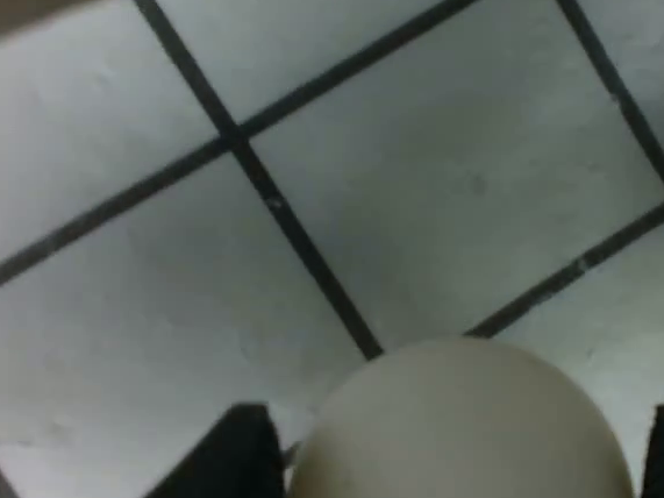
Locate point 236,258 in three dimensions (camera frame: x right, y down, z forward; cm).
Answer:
(-1.1, 0.1, 12.9)

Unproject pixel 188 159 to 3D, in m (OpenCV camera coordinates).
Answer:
(-0.017, -0.011, 0.129)

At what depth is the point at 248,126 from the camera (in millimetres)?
129

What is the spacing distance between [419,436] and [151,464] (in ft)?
0.123

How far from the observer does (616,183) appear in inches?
5.28

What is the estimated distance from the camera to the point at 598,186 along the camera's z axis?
0.439 ft

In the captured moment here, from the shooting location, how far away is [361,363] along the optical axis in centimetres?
13.2

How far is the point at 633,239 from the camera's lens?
0.135 metres

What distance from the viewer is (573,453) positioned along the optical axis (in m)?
0.108

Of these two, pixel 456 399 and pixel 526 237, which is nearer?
pixel 456 399

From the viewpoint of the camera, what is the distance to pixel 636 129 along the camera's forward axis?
13.4 cm

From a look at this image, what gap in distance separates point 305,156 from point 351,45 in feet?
0.049

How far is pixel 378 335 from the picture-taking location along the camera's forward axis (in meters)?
0.131

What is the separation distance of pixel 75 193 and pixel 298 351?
0.032 metres

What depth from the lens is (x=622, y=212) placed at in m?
0.135

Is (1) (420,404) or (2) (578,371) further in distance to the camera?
(2) (578,371)

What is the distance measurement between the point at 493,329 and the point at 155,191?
0.148 ft

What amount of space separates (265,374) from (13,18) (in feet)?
0.168

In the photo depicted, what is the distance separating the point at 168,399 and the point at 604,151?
63mm

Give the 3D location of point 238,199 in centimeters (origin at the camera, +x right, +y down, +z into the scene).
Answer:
(-1.1, -0.6, 12.9)
